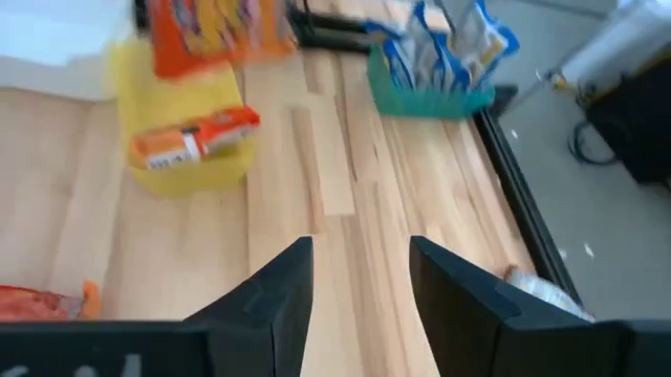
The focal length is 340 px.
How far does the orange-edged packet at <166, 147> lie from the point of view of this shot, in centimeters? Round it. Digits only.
29
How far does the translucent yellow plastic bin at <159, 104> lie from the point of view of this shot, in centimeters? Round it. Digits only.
44
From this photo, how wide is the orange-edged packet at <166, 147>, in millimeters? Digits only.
36
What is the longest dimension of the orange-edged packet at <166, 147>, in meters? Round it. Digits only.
0.12
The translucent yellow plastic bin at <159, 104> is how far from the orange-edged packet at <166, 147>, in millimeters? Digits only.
191
